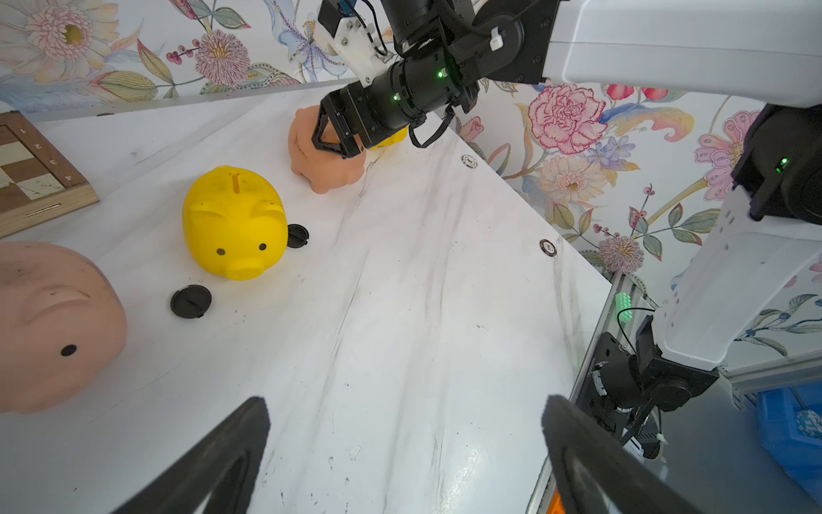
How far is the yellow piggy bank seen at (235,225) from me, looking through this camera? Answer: 0.276 m
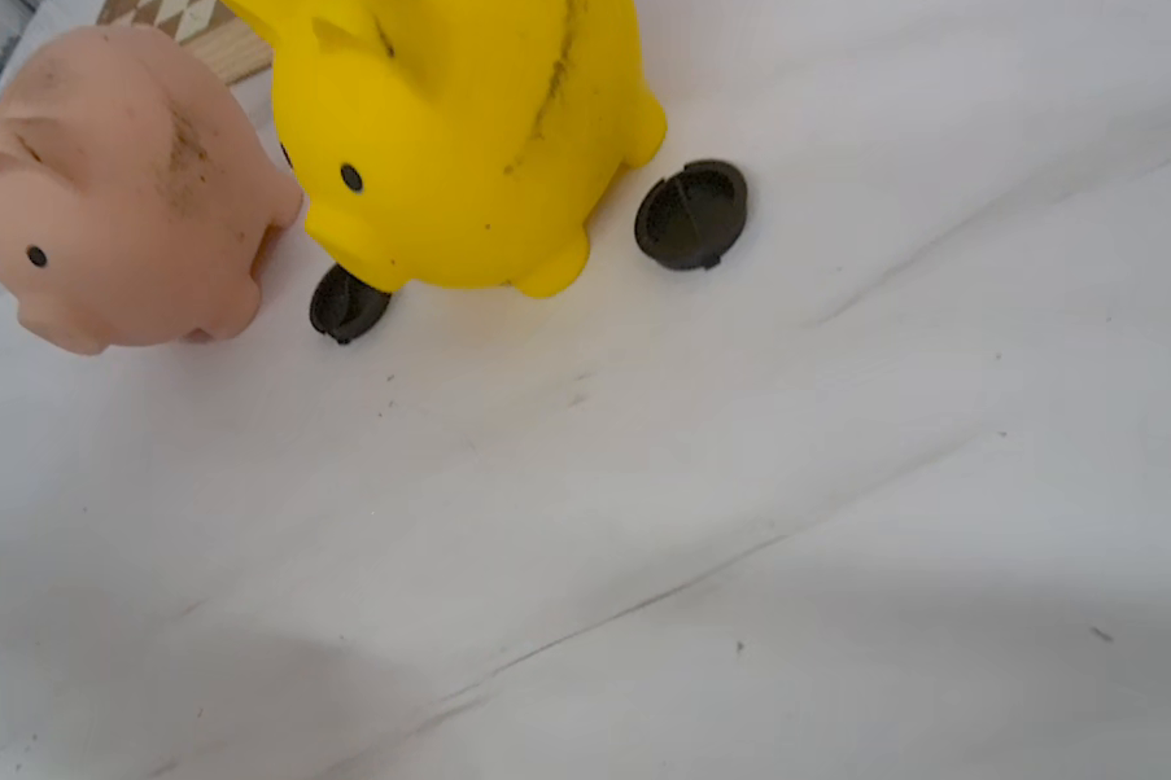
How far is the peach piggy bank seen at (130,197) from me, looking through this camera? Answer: 0.306 m
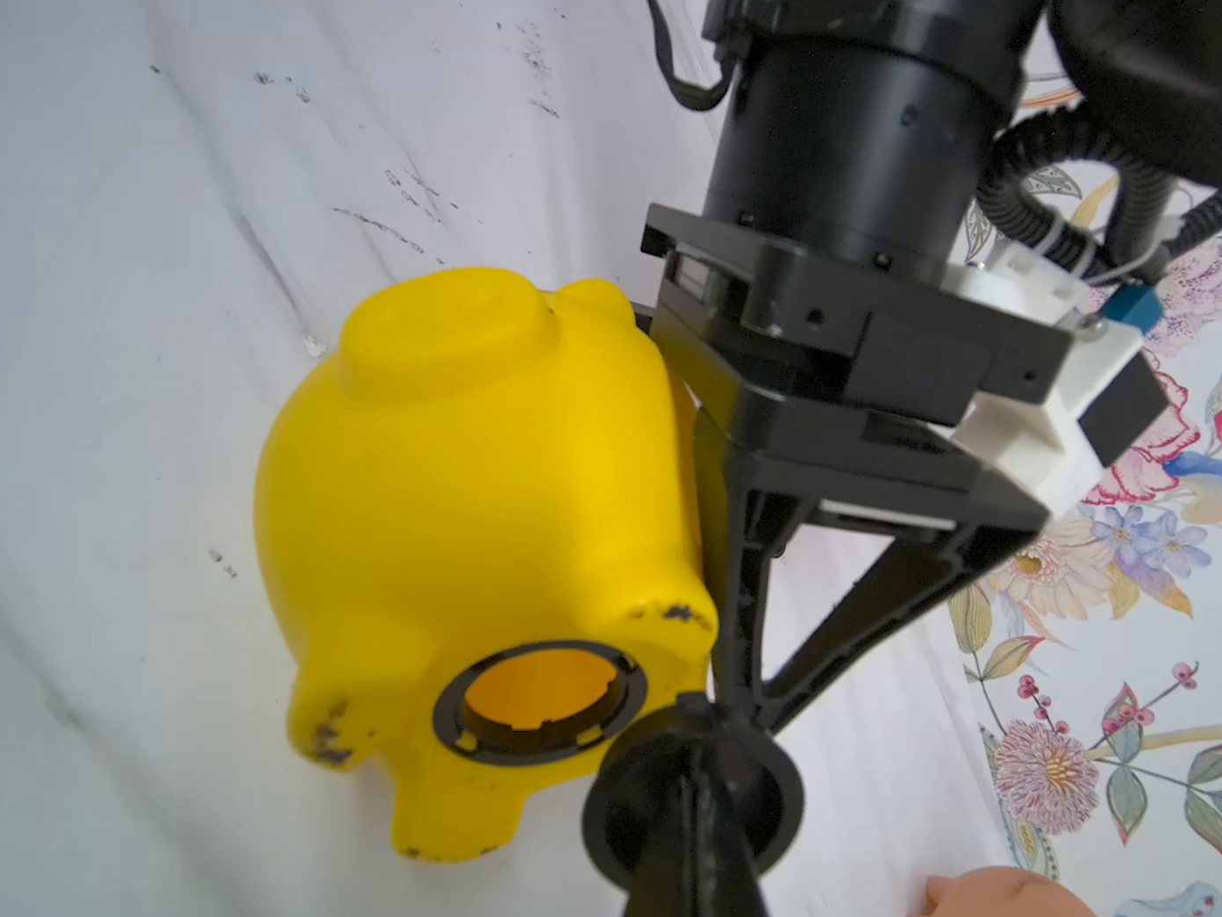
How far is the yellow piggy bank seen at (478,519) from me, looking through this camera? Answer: 0.096 m
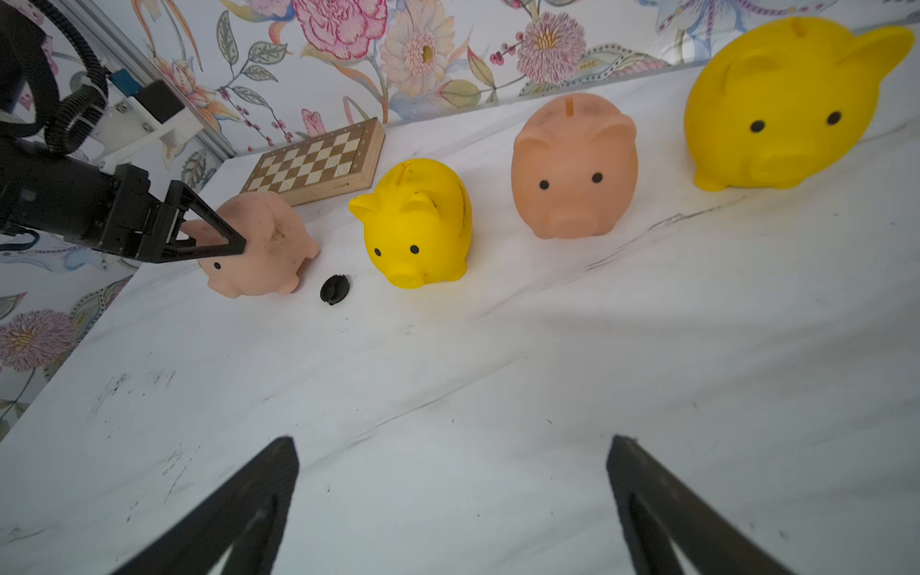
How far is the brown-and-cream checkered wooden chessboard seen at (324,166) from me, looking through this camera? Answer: 0.486 m
